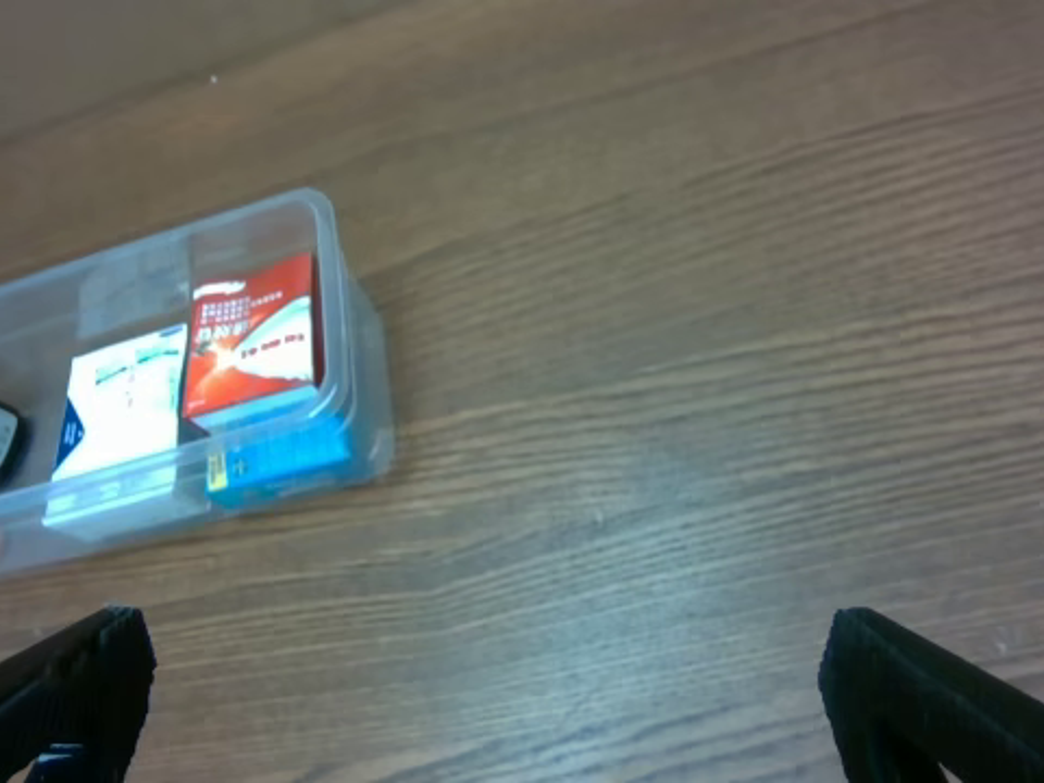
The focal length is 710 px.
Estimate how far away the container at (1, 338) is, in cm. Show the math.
Real size ≈ 15.8 cm
Edge pixels: (37, 272), (112, 547)
Apparent size = √((112 − 37)² + (547 − 272)²) = 285 px
Depth = focal length × real size / apparent size = 710 × 15.8 / 285 = 39.4 cm
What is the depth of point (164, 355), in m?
0.405
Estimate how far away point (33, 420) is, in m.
0.471
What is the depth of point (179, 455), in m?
0.302
